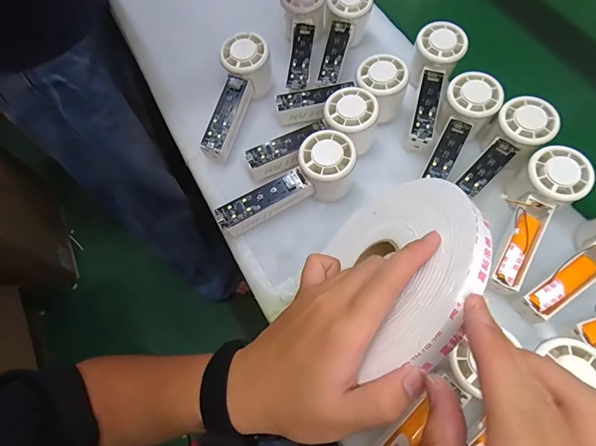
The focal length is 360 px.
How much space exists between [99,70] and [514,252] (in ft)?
1.931

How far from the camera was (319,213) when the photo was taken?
39.1cm

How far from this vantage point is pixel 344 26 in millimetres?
447

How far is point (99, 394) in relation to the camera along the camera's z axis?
28.4 centimetres

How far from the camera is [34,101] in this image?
48.7 centimetres

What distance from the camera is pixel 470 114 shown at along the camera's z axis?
15.10 inches

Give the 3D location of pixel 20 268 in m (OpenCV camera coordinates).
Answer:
(-0.701, 0.114, 0.914)

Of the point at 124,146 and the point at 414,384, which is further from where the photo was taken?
the point at 124,146

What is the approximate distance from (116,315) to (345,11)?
3.616 feet

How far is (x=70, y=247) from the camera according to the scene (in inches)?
46.47

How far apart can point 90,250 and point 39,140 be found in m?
0.688

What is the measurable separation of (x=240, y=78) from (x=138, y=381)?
327 millimetres

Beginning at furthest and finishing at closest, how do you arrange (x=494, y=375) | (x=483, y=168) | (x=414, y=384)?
(x=483, y=168) → (x=414, y=384) → (x=494, y=375)

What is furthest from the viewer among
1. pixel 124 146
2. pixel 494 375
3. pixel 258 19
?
pixel 258 19

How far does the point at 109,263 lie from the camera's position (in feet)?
3.560

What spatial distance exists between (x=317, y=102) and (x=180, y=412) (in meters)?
0.337

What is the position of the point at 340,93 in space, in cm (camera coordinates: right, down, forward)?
(4.7, -14.1, 38.9)

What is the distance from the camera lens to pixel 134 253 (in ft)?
3.565

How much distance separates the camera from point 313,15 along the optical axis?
1.521 ft

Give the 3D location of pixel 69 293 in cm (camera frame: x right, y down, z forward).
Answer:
(-68.2, 21.2, 108.1)

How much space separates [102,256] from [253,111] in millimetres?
860

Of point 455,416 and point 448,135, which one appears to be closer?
point 455,416
